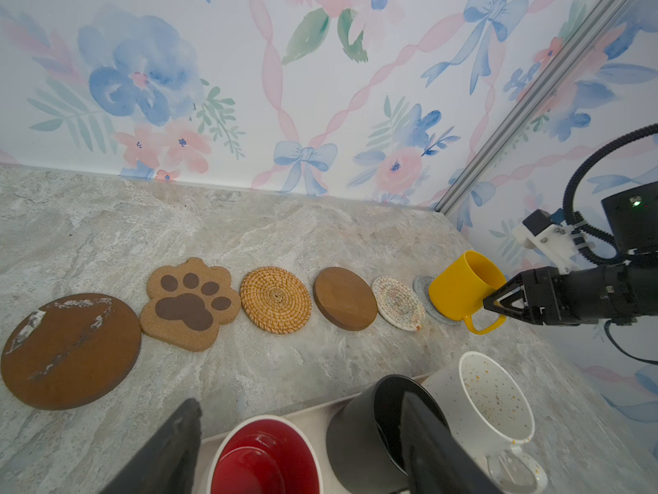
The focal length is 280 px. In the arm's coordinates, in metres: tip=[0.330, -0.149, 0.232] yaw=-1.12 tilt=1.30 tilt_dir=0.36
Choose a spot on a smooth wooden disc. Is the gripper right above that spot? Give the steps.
Smooth wooden disc: at (344, 297)
Spot straight below the gripper: below the picture
Error right in the picture ≈ 0.156 m
Error up in the picture ≈ 0.242 m
Picture right, in the arm's axes = (cos(yaw), sin(yaw)) = (cos(-1.12), sin(-1.12)) = (0.436, -0.900)
Picture up, in the arm's axes = (-sin(yaw), cos(yaw)) = (0.900, 0.436)
Move = error right × picture right + error up × picture up = 0.156 × (0.436, -0.900) + 0.242 × (0.900, 0.436) = (0.286, -0.035) m
Goal = tip + move = (0.330, -0.149) + (0.286, -0.035) = (0.616, -0.184) m
Distance to move = √(0.286² + (-0.035)²) = 0.288 m
Lined up (within 0.02 m)? 0.288 ≥ 0.02, so no
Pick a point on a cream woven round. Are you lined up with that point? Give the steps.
Cream woven round: at (400, 303)
Spot straight below the gripper: below the picture
Error right in the picture ≈ 0.269 m
Error up in the picture ≈ 0.261 m
Picture right, in the arm's axes = (cos(yaw), sin(yaw)) = (cos(-1.12), sin(-1.12)) = (0.436, -0.900)
Picture up, in the arm's axes = (-sin(yaw), cos(yaw)) = (0.900, 0.436)
Move = error right × picture right + error up × picture up = 0.269 × (0.436, -0.900) + 0.261 × (0.900, 0.436) = (0.352, -0.128) m
Goal = tip + move = (0.330, -0.149) + (0.352, -0.128) = (0.682, -0.277) m
Distance to move = √(0.352² + (-0.128)²) = 0.375 m
Lined up (within 0.02 m)? 0.375 ≥ 0.02, so no
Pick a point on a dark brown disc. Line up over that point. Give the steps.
Dark brown disc: at (71, 350)
Spot straight below the gripper: below the picture
Error right in the picture ≈ -0.155 m
Error up in the picture ≈ 0.103 m
Picture right, in the arm's axes = (cos(yaw), sin(yaw)) = (cos(-1.12), sin(-1.12)) = (0.436, -0.900)
Picture up, in the arm's axes = (-sin(yaw), cos(yaw)) = (0.900, 0.436)
Move = error right × picture right + error up × picture up = -0.155 × (0.436, -0.900) + 0.103 × (0.900, 0.436) = (0.025, 0.184) m
Goal = tip + move = (0.330, -0.149) + (0.025, 0.184) = (0.355, 0.035) m
Distance to move = √(0.025² + 0.184²) = 0.186 m
Lined up already (within 0.02 m)? 0.186 ≥ 0.02, so no
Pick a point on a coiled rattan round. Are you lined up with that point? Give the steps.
Coiled rattan round: at (274, 299)
Spot straight below the gripper: below the picture
Error right in the picture ≈ 0.043 m
Error up in the picture ≈ 0.213 m
Picture right, in the arm's axes = (cos(yaw), sin(yaw)) = (cos(-1.12), sin(-1.12)) = (0.436, -0.900)
Picture up, in the arm's axes = (-sin(yaw), cos(yaw)) = (0.900, 0.436)
Move = error right × picture right + error up × picture up = 0.043 × (0.436, -0.900) + 0.213 × (0.900, 0.436) = (0.210, 0.054) m
Goal = tip + move = (0.330, -0.149) + (0.210, 0.054) = (0.540, -0.095) m
Distance to move = √(0.210² + 0.054²) = 0.217 m
Lined up (within 0.02 m)? 0.217 ≥ 0.02, so no
